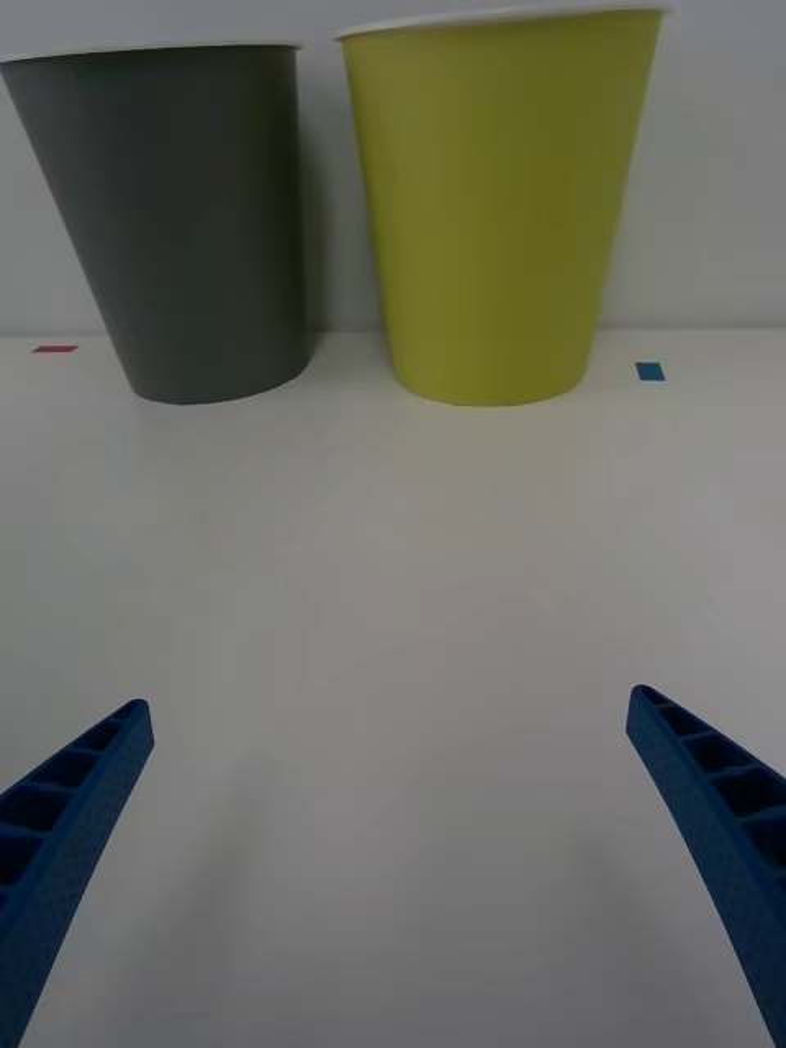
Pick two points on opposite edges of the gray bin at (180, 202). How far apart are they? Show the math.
Physical span ≈ 23.2 cm
Edge pixels: (147, 50), (161, 400)
Span in pixels = sqrt((161 - 147)^2 + (400 - 50)^2) = 350 px
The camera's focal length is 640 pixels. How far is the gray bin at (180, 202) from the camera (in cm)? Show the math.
Depth = focal length * physical span / span in pixels = 640 * 23.2 / 350 = 42.4 cm
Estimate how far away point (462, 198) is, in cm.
38.9
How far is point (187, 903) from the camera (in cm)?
19.5
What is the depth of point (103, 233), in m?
0.434
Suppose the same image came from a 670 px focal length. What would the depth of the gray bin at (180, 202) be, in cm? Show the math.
Depth = focal length * physical span / span in pixels = 670 * 23.2 / 350 = 44.4 cm
